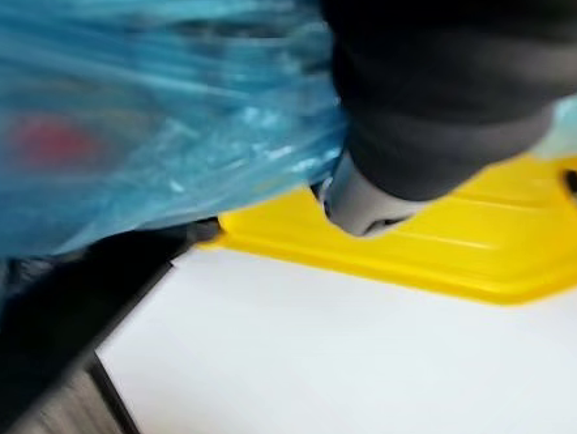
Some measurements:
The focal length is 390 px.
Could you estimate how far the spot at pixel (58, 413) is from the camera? I'd say 31.7 in.
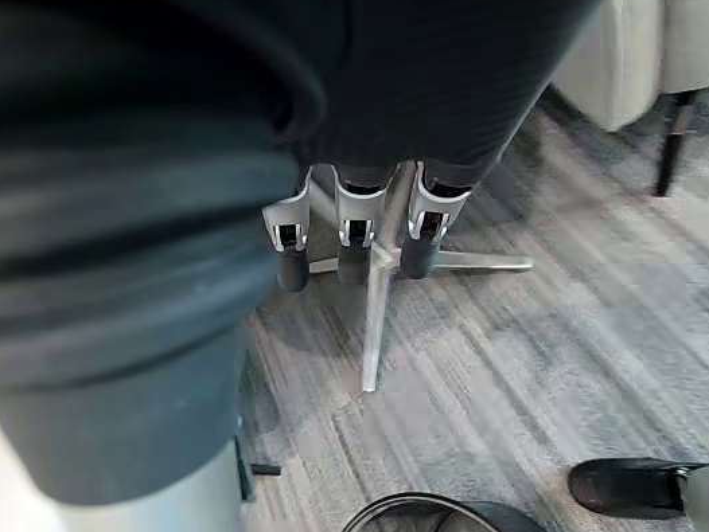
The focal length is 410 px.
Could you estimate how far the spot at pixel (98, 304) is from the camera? I'd say 1.9 in.
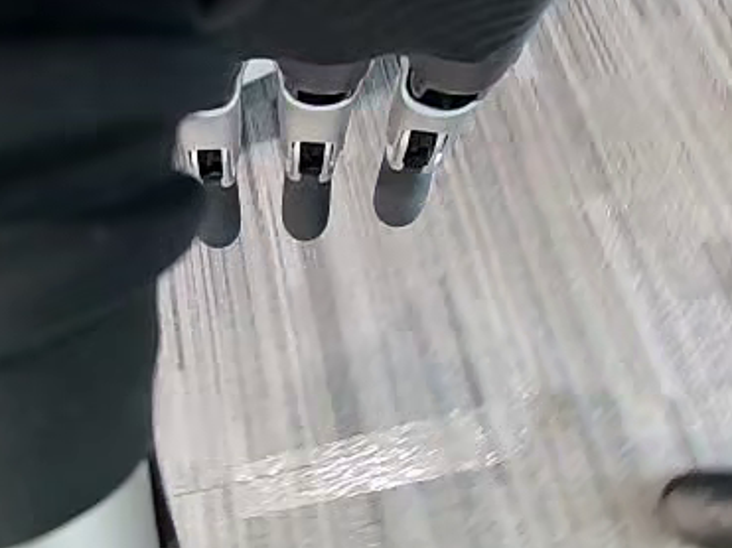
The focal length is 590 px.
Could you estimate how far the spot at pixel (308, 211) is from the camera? I'd say 6.9 in.
